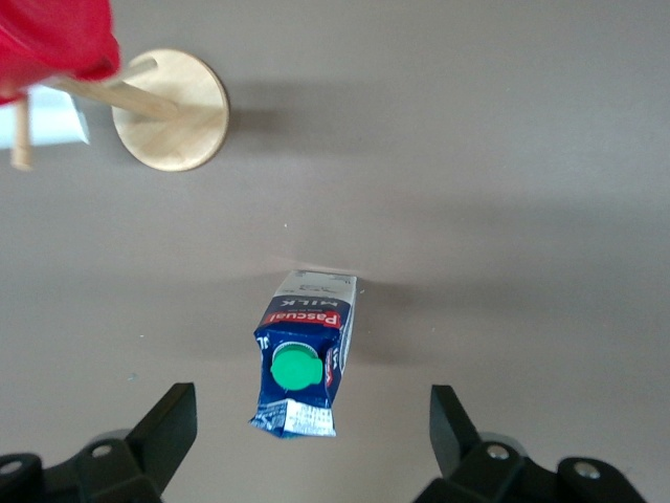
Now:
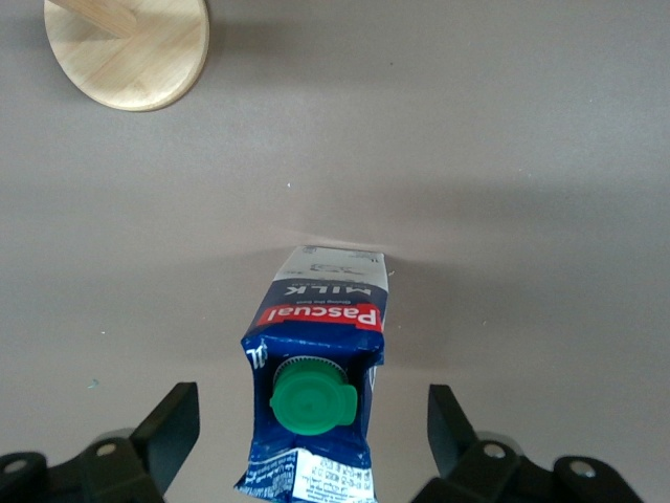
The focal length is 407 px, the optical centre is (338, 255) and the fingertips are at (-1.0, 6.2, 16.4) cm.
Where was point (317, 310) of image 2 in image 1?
[300, 315]
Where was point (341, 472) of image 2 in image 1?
[313, 412]
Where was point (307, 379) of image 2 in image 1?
[293, 356]
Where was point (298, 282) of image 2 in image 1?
[290, 297]
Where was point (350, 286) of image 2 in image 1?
[324, 300]
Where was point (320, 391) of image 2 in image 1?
[301, 362]
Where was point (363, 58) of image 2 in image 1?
[340, 133]
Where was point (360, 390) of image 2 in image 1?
[324, 362]
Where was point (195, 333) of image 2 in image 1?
[212, 337]
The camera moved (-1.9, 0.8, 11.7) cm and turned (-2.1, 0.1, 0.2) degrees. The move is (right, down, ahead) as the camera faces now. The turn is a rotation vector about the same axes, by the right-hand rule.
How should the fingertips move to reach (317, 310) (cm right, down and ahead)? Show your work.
Same point in image 1: (300, 315)
Lens distortion: small
With the camera's turn undone = (300, 315) rotated by (2.1, -0.1, -0.2) degrees = (300, 300)
Parallax in x = 300 - 317 = -17 px
Pixels from centre = 300 - 338 = -38 px
Depth = (focal length * move right - pixels from centre * move ahead) / parallax = (407 * (-1.9) - (-38) * 11.7) / (-17) = (-773.3 - (-444.6)) / (-17) = -328.7 / (-17) = 19.3 cm
Right of the camera = (x - centre x) * depth / focal length = (317 - 338) * 19.3 / 407 = -1.0 cm
Down from the camera = (y - centre y) * depth / focal length = (310 - 255) * 19.3 / 407 = 2.6 cm
Offset = (right, down, depth) - fingertips = (-1.0, 2.6, 19.3) - (-1.0, 6.2, 16.4) = (0.0, -3.6, 2.9) cm
Between the fingers? no
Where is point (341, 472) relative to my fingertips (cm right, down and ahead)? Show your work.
Same point in image 1: (313, 412)
Lens distortion: small
With the camera's turn undone = (313, 412) rotated by (2.1, -0.1, -0.2) degrees = (313, 395)
Parallax in y = 395 - 472 = -77 px
Pixels from centre = 395 - 255 = 140 px
Depth = (focal length * move down - pixels from centre * move ahead) / parallax = (407 * 0.8 - 140 * 11.7) / (-77) = (325.6 - 1638) / (-77) = -1312.4 / (-77) = 17.0 cm
Right of the camera = (x - centre x) * depth / focal length = (341 - 338) * 17.0 / 407 = 0.1 cm
Down from the camera = (y - centre y) * depth / focal length = (472 - 255) * 17.0 / 407 = 9.1 cm
Offset = (right, down, depth) - fingertips = (0.1, 9.1, 17.0) - (-1.0, 6.2, 16.4) = (1.1, 2.9, 0.6) cm
Between the fingers? no
